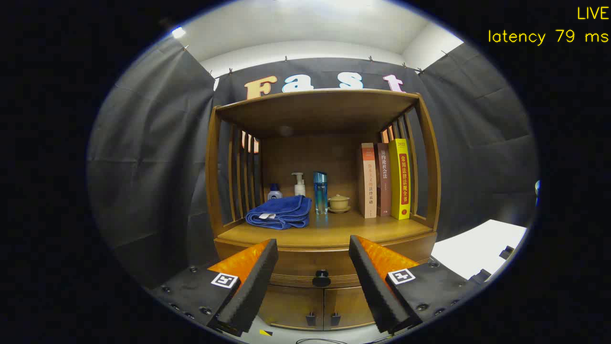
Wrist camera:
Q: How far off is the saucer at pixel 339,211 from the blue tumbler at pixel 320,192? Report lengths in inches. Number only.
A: 4.5
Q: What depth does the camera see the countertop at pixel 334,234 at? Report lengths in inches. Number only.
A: 14.5
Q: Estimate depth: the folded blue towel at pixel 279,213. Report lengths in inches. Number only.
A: 17.6
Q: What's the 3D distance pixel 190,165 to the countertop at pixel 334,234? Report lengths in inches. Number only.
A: 41.8
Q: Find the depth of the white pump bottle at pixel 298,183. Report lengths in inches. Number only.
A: 25.6
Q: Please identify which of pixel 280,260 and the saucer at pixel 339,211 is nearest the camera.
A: pixel 280,260
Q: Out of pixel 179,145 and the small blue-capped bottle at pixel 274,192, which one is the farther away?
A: pixel 179,145
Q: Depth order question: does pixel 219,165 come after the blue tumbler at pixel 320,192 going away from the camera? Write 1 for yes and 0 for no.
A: 1
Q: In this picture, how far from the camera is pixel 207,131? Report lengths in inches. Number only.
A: 41.2
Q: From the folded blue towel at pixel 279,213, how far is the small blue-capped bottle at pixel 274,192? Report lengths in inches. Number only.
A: 8.6
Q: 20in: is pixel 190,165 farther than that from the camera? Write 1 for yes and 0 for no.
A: 1
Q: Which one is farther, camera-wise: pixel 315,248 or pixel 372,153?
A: pixel 372,153
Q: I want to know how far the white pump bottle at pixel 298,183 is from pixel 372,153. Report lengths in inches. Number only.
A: 12.8
